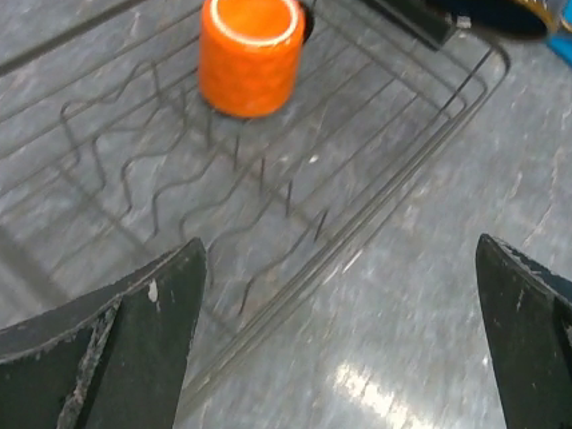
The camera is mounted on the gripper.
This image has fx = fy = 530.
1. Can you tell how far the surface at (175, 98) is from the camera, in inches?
approximately 19.8 in
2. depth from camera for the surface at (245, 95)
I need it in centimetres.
approximately 45.5 cm
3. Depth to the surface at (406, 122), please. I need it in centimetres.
approximately 52.9 cm
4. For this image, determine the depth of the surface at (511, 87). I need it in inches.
approximately 22.6 in
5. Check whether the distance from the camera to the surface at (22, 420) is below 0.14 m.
yep
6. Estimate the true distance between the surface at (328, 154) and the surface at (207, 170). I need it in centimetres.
approximately 11.3 cm
